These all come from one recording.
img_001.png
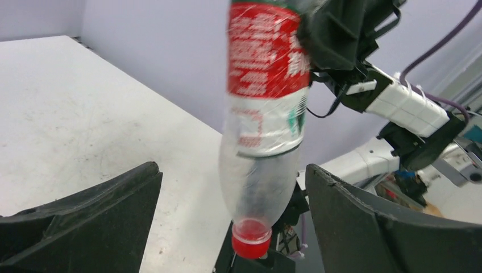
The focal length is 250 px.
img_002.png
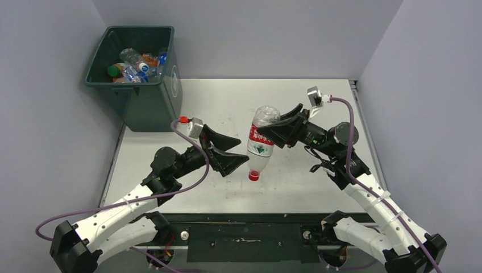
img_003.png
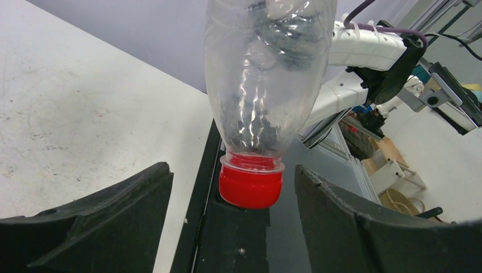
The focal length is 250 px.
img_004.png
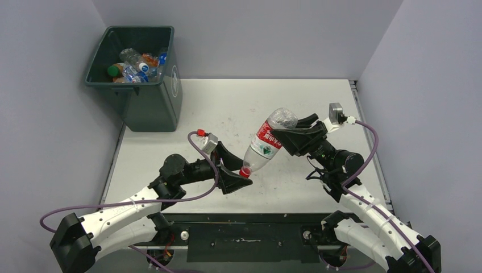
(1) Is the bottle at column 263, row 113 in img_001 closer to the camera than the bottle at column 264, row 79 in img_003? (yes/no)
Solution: No.
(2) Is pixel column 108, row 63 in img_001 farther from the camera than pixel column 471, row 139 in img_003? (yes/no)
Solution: No.
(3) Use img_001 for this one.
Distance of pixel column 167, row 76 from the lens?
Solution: Around 80.6cm.
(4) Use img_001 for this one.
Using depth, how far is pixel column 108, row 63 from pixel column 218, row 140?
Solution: Around 42.0cm.
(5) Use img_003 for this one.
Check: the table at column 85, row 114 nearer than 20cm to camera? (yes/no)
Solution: No.
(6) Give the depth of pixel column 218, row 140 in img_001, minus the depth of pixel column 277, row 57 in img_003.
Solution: 63.5cm.
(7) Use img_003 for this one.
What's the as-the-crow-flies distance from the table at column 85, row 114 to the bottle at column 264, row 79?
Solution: Around 45.9cm.
